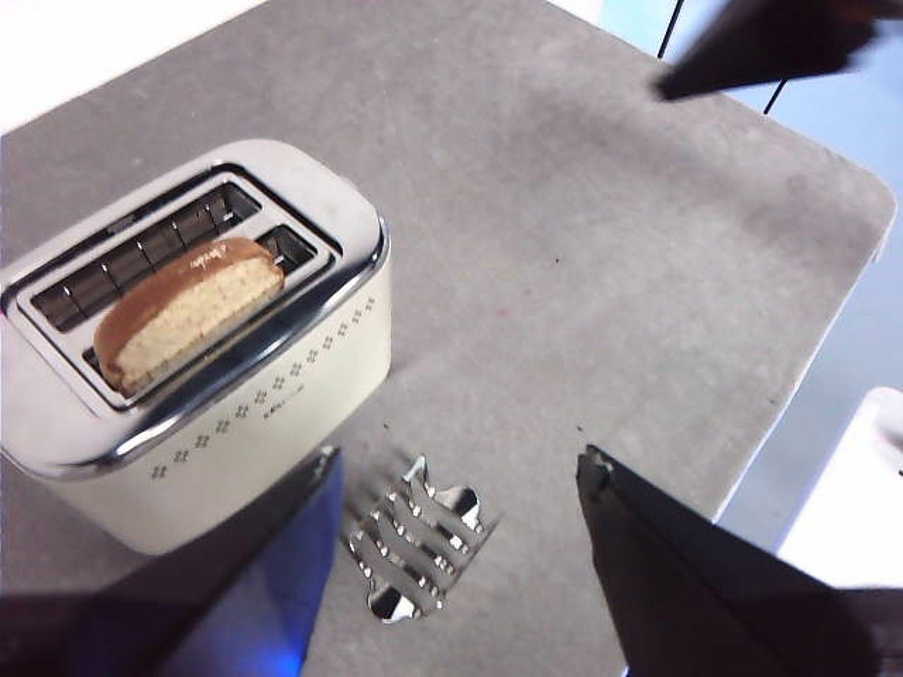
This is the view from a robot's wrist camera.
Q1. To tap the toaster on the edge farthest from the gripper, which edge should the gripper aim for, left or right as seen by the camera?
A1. left

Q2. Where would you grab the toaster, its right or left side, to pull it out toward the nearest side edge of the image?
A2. left

